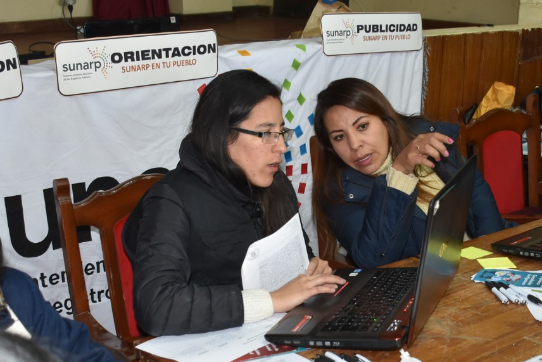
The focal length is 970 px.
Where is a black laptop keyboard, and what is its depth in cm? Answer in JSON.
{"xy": [374, 301], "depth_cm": 143.8}
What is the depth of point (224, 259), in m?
1.608
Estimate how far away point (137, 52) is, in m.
2.141
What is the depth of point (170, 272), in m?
1.439
